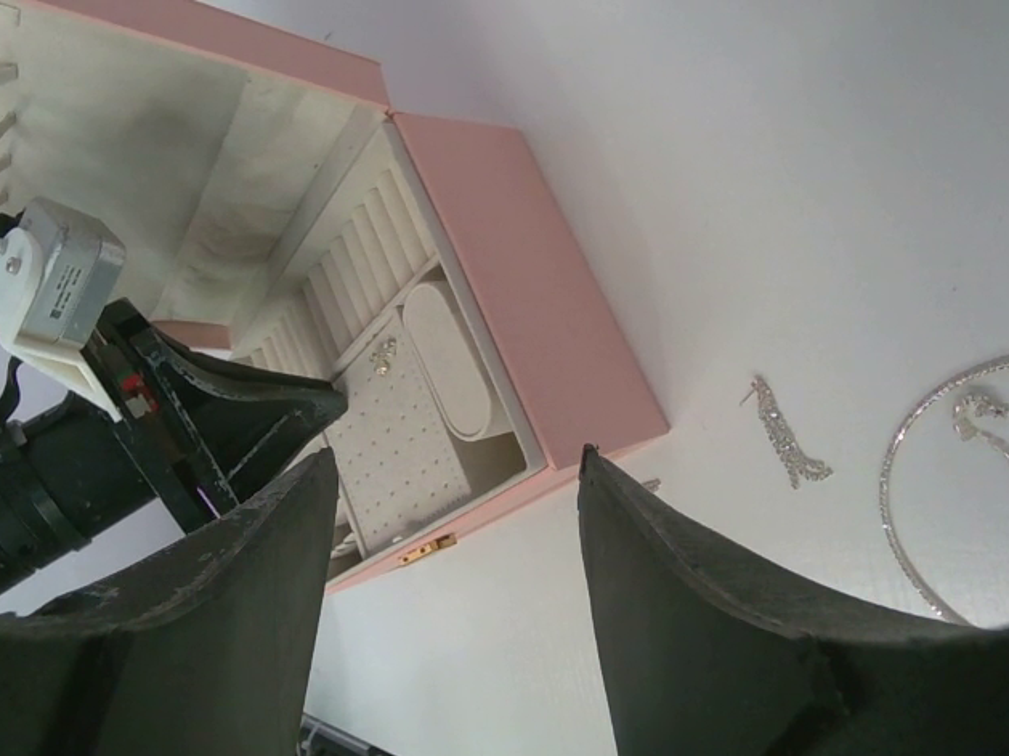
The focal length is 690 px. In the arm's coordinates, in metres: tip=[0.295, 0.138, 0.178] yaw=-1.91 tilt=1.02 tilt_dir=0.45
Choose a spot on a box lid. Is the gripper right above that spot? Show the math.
Box lid: pixel (153, 111)
Spot straight below the gripper: (807, 355)
Error right in the picture ~ -0.216 m
Error up in the picture ~ 0.093 m
Picture right, in the arm's axes = (cos(yaw), sin(yaw)) = (cos(-1.91), sin(-1.91)) = (-0.333, -0.943)
Picture up, in the arm's axes = (-sin(yaw), cos(yaw)) = (0.943, -0.333)
Move = error right * picture right + error up * picture up = -0.216 * (-0.333, -0.943) + 0.093 * (0.943, -0.333) = (0.160, 0.173) m
Target = tip + move = (0.295, 0.138) + (0.160, 0.173) = (0.455, 0.311) m
Length of the move = sqrt(0.160**2 + 0.173**2) = 0.236 m
Lined up (within 0.02 m)? 0.236 >= 0.02, so no
